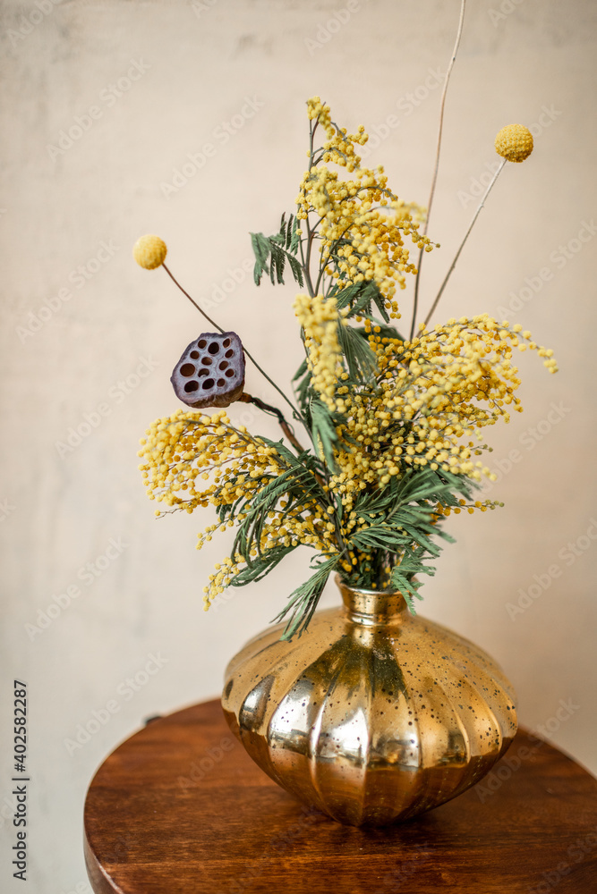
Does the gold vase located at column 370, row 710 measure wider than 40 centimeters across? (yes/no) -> no
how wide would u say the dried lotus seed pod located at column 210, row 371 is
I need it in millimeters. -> 62 millimeters
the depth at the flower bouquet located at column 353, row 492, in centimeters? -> 61.5 centimeters
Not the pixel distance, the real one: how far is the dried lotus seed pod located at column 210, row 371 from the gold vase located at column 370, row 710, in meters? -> 0.275 meters
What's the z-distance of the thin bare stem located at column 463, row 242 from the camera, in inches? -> 23.0 inches
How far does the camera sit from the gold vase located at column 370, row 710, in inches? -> 23.5 inches
